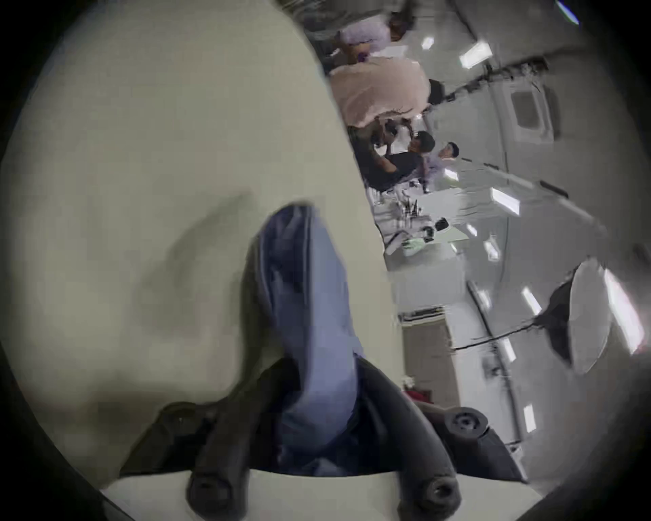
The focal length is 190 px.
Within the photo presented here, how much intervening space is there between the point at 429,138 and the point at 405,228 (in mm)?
1958

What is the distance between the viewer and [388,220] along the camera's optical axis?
3866 millimetres

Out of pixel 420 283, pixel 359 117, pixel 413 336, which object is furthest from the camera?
pixel 420 283

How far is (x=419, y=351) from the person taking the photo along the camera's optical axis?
1168mm

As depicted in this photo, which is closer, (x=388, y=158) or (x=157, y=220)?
(x=157, y=220)

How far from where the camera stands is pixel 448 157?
1841 millimetres

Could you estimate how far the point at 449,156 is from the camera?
1.84 meters

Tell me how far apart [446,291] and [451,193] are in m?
3.56

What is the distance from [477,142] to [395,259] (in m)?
5.99

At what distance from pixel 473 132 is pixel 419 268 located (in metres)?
6.25

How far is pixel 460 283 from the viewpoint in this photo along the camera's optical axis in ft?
9.89

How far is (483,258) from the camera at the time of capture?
18.642 feet

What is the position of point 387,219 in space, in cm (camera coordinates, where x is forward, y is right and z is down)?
(390.3, 129.4, -87.3)

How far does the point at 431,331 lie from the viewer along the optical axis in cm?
125.7

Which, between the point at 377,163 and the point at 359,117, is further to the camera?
the point at 377,163

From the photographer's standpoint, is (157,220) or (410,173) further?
(410,173)

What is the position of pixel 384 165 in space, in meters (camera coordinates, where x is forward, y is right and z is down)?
(1.651, 0.562, -0.917)

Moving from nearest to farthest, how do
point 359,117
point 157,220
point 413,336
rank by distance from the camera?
point 157,220, point 359,117, point 413,336

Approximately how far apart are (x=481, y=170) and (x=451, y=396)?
7406 millimetres

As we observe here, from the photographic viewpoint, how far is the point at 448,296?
3.20 meters

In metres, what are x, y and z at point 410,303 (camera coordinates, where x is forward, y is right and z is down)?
(3.502, 1.657, 0.835)

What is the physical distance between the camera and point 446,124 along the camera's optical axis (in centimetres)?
497.6

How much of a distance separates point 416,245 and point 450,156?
1708 mm
